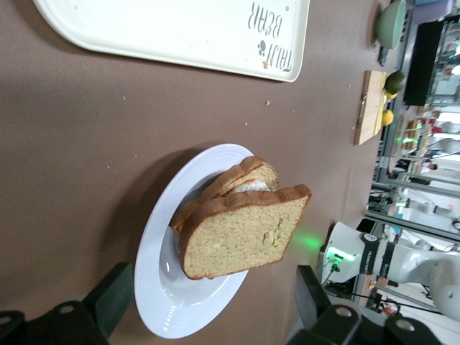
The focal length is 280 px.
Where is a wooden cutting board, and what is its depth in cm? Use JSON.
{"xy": [372, 98], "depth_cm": 96.2}
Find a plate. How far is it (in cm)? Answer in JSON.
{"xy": [176, 305], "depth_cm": 29.5}
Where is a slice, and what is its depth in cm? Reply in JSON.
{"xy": [240, 231], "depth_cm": 28.9}
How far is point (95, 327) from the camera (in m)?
0.09
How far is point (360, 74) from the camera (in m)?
0.81
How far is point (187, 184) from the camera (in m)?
0.26
